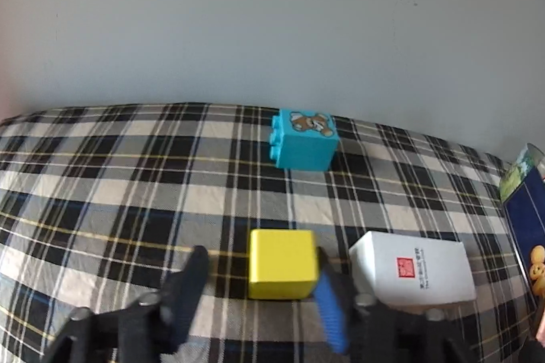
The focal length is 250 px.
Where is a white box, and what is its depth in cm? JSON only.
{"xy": [402, 271], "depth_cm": 10.0}
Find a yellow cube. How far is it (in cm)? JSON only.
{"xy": [282, 263], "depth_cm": 10.1}
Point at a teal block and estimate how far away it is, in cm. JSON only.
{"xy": [304, 139], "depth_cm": 15.1}
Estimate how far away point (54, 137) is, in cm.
17.4
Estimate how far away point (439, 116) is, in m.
0.222
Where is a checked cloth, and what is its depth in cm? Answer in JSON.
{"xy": [77, 205], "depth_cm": 13.3}
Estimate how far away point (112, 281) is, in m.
0.107
